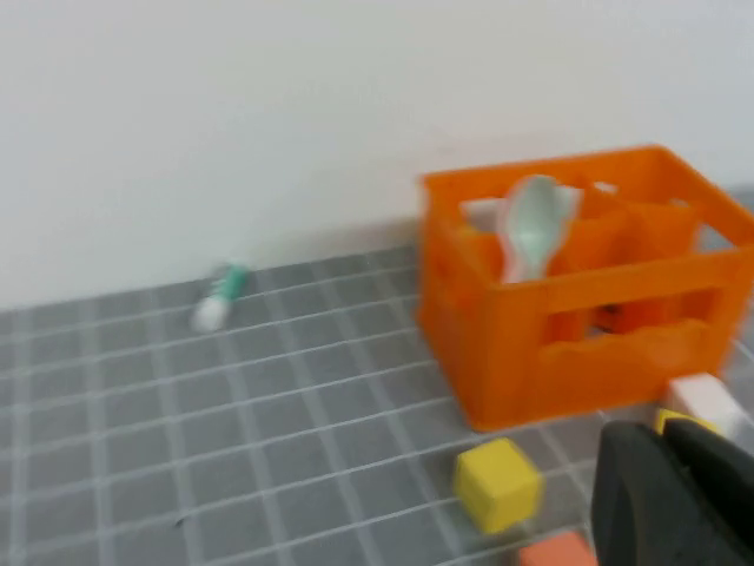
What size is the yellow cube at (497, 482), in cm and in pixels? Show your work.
Actual size ≈ 5.1 cm
Opposite edges: (474, 447), (522, 521)
Size in pixels = √((522 - 474)² + (521 - 447)²) = 88 px
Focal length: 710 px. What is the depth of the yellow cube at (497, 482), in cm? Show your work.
Depth = focal length × actual size / size in pixels = 710 × 5.1 / 88 = 41.1 cm
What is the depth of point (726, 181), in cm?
72.2
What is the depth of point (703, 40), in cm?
61.1
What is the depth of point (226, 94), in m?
0.507
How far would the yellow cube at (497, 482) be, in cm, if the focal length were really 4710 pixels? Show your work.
Depth = focal length × actual size / size in pixels = 4710 × 5.1 / 88 = 273.0 cm
